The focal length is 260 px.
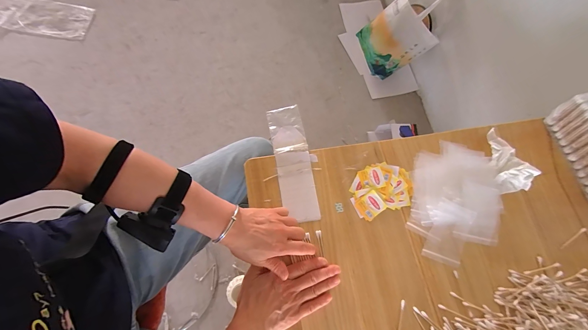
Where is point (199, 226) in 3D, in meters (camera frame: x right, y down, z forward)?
(-0.130, 0.085, 0.355)

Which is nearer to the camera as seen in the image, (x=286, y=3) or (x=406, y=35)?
(x=406, y=35)

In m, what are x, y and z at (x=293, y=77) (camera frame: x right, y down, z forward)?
(-0.004, -0.526, 1.536)

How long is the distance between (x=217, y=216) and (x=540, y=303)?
1.880ft

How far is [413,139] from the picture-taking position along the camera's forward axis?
0.551m

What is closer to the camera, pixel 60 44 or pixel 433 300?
pixel 433 300

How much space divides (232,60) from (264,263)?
1615 mm

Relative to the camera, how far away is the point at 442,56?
124.6cm

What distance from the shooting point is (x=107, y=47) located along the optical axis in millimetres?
1702

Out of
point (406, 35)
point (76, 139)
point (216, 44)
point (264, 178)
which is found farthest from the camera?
point (216, 44)

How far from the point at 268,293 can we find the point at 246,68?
1494mm

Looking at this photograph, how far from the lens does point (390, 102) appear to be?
1416mm

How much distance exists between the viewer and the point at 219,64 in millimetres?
1673

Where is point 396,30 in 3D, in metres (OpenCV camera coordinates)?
(0.511, -0.670, 1.275)

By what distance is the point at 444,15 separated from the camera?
1.171 metres

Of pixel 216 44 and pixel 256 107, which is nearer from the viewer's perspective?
pixel 256 107

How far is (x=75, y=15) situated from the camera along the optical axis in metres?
1.763

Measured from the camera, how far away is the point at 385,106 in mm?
1398

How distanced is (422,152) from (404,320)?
0.309 meters

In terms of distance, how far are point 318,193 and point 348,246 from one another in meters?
0.109

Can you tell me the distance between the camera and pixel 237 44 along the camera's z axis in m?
1.972

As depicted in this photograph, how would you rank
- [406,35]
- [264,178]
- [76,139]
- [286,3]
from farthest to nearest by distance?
1. [286,3]
2. [406,35]
3. [264,178]
4. [76,139]

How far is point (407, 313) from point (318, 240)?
19.2 cm
